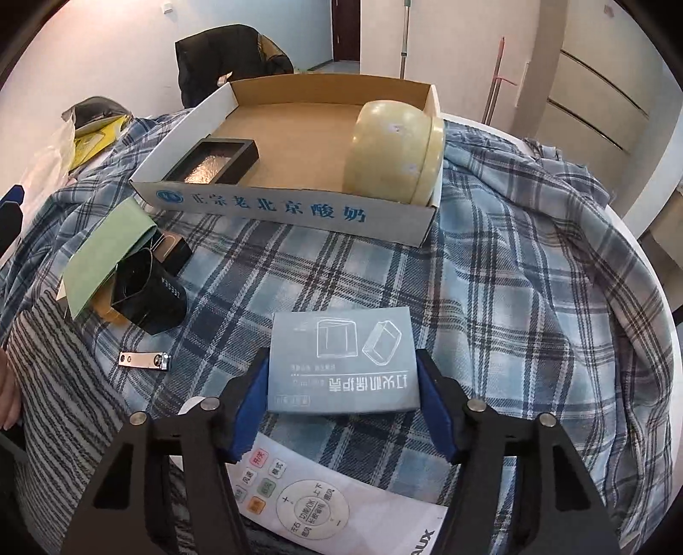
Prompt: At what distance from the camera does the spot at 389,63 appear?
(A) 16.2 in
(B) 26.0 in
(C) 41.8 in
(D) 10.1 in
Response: (C) 41.8 in

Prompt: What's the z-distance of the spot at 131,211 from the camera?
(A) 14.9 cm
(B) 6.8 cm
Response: (A) 14.9 cm

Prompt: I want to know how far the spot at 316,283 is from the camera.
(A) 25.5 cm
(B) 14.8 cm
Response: (B) 14.8 cm

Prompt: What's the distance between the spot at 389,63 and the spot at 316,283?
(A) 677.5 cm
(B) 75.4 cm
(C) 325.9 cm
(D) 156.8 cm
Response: (D) 156.8 cm

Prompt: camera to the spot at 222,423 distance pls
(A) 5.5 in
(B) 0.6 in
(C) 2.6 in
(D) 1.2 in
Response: (C) 2.6 in

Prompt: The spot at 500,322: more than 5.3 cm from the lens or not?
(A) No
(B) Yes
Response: (B) Yes

